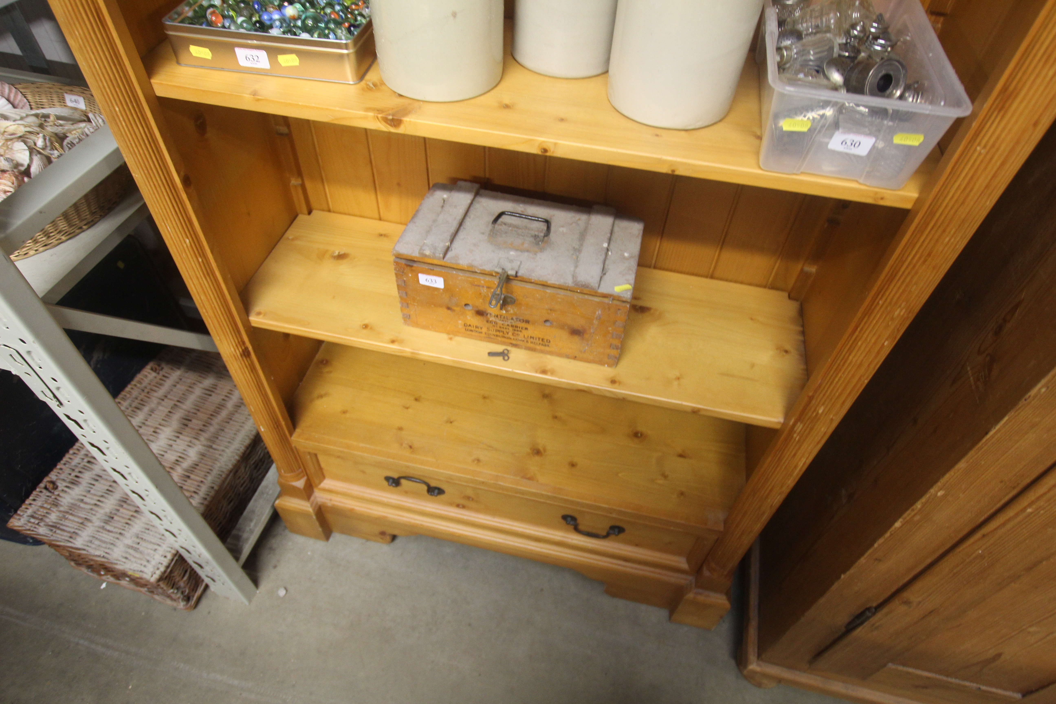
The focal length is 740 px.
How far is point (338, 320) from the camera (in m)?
1.071
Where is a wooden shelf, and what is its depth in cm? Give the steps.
Pixel: (526, 119)
Edges: (146, 62), (931, 170)
Size in the image = √((931 - 146)² + (170 - 62)²) = 792 px
Physical size ≈ 84.5 cm
Depth = focal length · physical size / size in the image = 740 · 84.5 / 792 = 79.0 cm
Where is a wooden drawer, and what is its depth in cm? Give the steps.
Pixel: (508, 511)
Edges: (318, 466), (701, 555)
Size in the image = √((701 - 318)² + (555 - 466)²) = 393 px
Physical size ≈ 69.7 cm
Depth = focal length · physical size / size in the image = 740 · 69.7 / 393 = 131.2 cm
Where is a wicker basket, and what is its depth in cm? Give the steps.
Pixel: (191, 457)
Edges: (79, 567), (233, 383)
Size in the image = √((233 - 79)² + (567 - 383)²) = 240 px
Physical size ≈ 44.8 cm
Depth = focal length · physical size / size in the image = 740 · 44.8 / 240 = 138.1 cm
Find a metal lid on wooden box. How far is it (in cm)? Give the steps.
Pixel: (524, 240)
Edges: (408, 223), (636, 256)
Size in the image = √((636 - 408)² + (256 - 223)²) = 230 px
Physical size ≈ 31.0 cm
Depth = focal length · physical size / size in the image = 740 · 31.0 / 230 = 99.7 cm
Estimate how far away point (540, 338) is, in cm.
102.5
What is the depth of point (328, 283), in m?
1.116
